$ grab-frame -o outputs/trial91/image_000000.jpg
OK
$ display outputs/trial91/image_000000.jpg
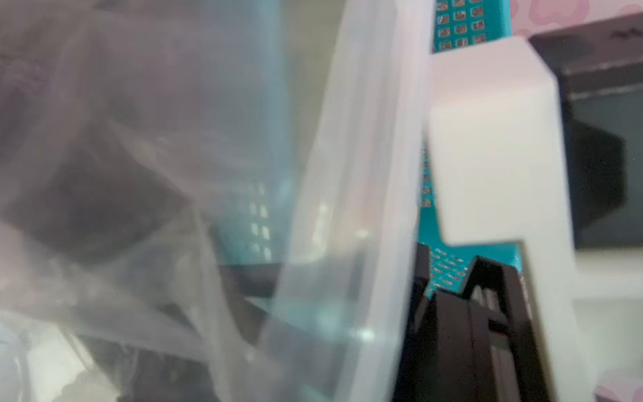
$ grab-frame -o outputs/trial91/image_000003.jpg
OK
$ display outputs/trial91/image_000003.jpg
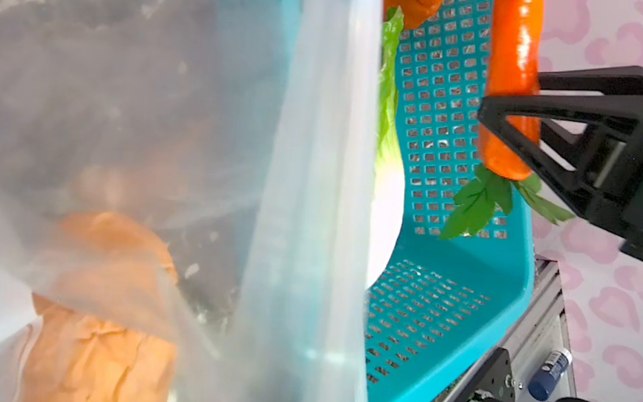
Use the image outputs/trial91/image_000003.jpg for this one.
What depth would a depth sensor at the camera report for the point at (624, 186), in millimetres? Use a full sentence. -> The point at (624, 186) appears at a camera distance of 259 mm.
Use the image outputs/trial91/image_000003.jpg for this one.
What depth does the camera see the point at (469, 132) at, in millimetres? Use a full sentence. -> The depth of the point at (469, 132) is 414 mm.
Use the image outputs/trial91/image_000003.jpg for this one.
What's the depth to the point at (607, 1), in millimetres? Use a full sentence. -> Measured from the camera, the point at (607, 1) is 625 mm away.
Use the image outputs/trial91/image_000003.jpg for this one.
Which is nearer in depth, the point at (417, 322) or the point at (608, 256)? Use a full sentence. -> Between the point at (417, 322) and the point at (608, 256), the lens is nearest to the point at (417, 322).
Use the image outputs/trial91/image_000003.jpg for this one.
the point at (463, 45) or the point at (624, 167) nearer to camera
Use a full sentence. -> Comparing how far the point at (463, 45) and the point at (624, 167) are from the camera, the nearer is the point at (624, 167).
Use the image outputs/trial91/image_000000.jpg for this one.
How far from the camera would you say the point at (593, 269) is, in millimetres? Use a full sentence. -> The point at (593, 269) has a depth from the camera of 82 mm.
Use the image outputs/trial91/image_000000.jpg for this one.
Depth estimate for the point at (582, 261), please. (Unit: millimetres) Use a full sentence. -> The point at (582, 261) lies at roughly 83 mm from the camera.
